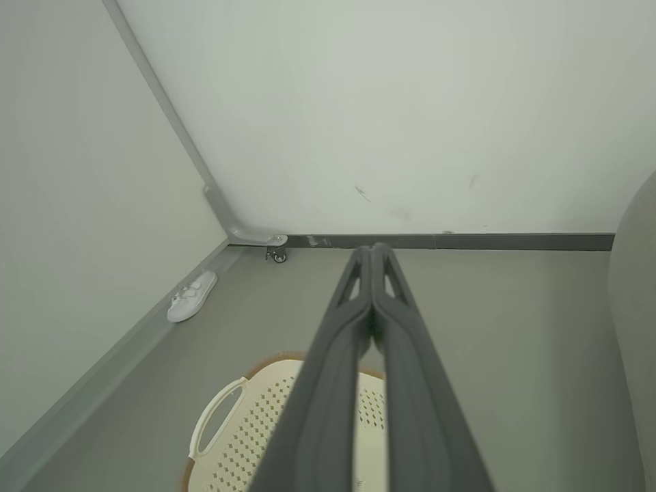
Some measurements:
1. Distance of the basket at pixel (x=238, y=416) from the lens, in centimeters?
approx. 47.9 cm
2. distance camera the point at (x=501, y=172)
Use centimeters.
approx. 62.1 cm
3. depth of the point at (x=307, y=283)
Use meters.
approx. 0.852 m
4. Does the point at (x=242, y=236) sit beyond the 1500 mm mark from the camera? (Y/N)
N
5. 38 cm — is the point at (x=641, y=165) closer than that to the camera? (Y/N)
N
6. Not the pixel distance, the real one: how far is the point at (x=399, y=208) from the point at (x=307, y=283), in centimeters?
approx. 29.4 cm
